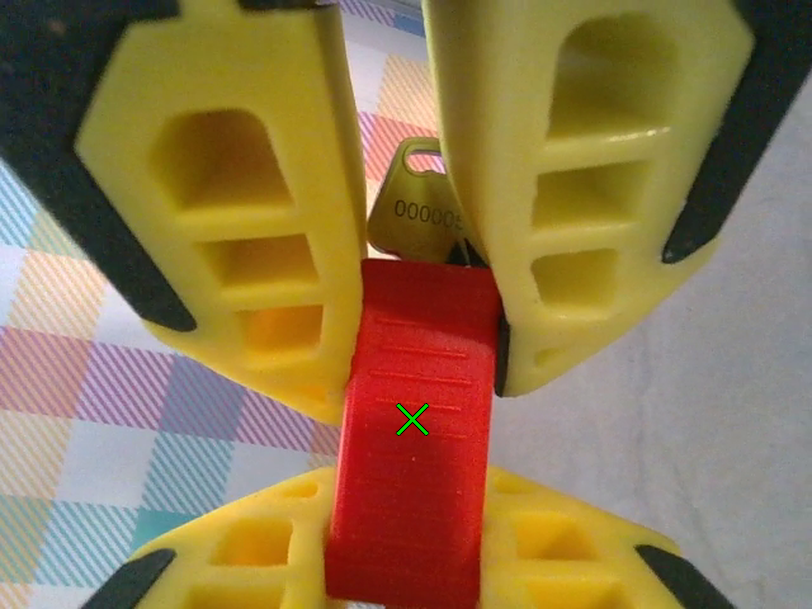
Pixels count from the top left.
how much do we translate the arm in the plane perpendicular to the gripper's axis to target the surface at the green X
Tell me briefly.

Approximately 1 millimetre to the right and 30 millimetres up.

